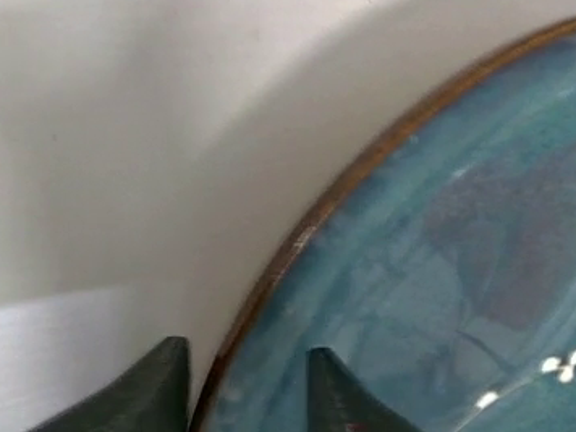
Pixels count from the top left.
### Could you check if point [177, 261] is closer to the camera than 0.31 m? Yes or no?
Yes

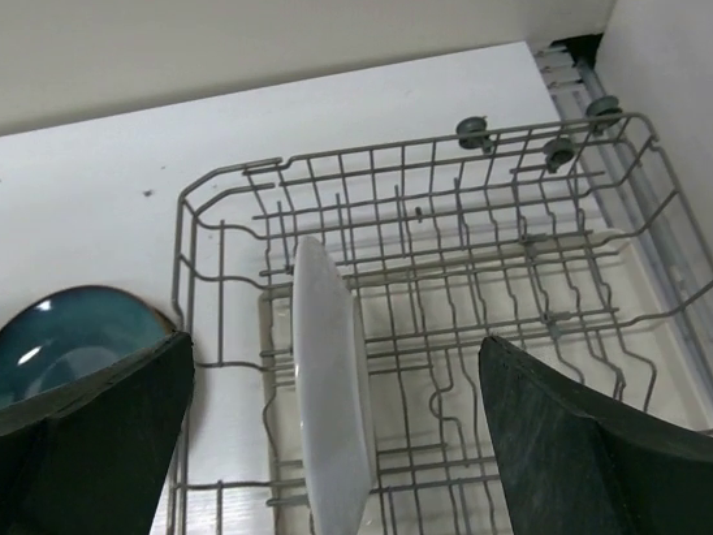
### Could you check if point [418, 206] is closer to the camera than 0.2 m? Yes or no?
No

